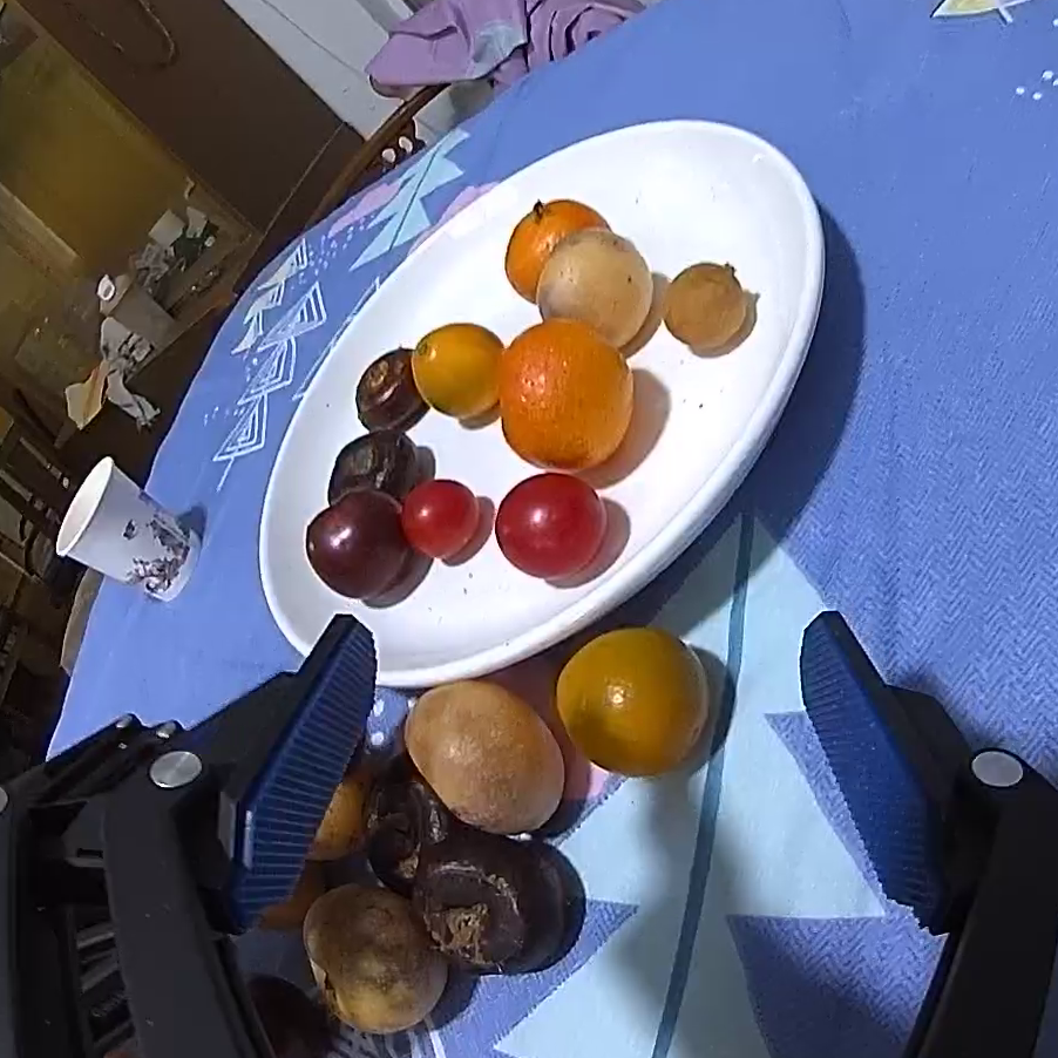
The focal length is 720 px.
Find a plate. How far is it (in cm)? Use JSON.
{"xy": [693, 190], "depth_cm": 28.6}
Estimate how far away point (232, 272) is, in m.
1.13
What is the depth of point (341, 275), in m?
0.52
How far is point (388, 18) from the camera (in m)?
1.25
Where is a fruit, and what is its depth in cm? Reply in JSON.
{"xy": [563, 375], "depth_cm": 20.8}
